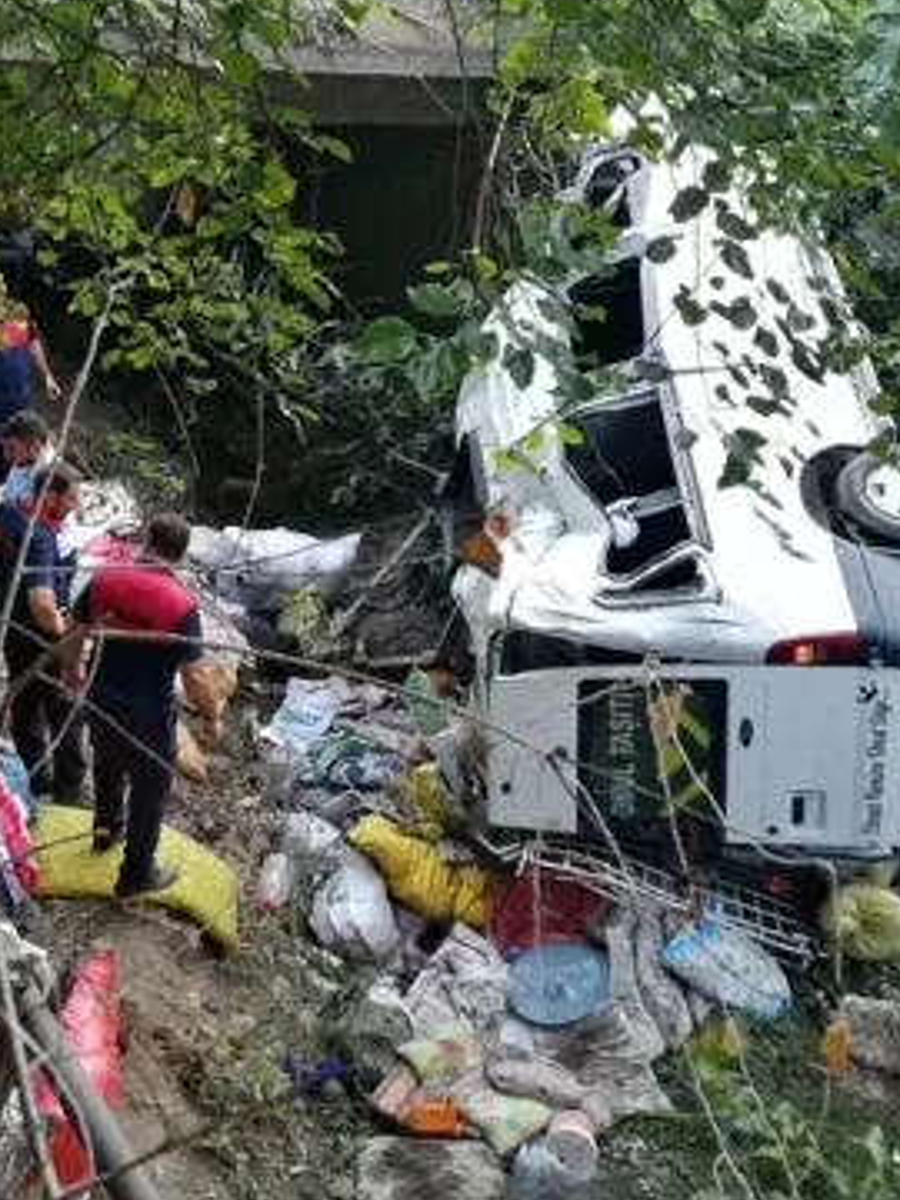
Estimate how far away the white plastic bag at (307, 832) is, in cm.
632.0
